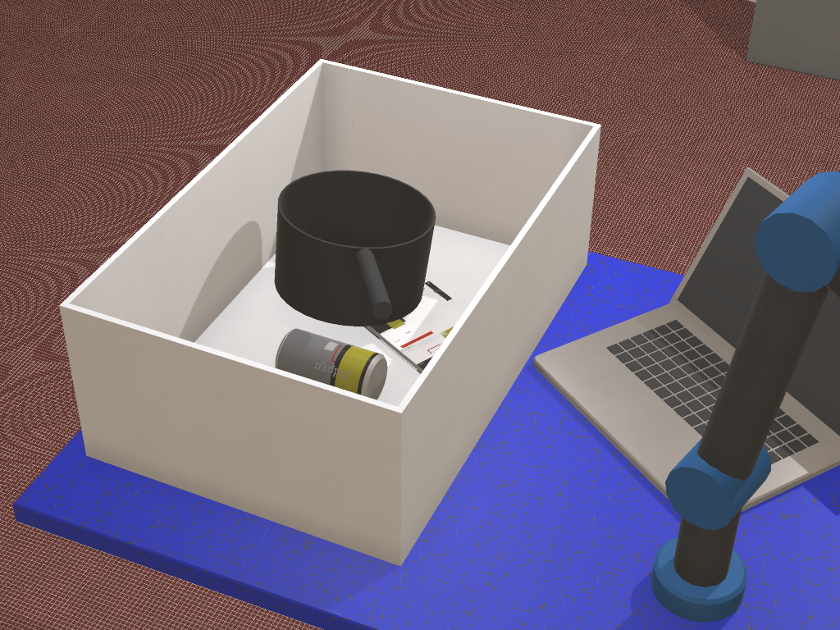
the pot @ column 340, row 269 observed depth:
1.77 metres
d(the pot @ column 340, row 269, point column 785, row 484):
0.58 metres
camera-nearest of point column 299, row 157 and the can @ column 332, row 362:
the can @ column 332, row 362
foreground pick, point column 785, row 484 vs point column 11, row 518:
point column 785, row 484
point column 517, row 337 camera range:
1.75 metres
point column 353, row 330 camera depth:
1.86 metres
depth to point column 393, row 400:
1.76 metres
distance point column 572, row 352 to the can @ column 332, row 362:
0.31 metres
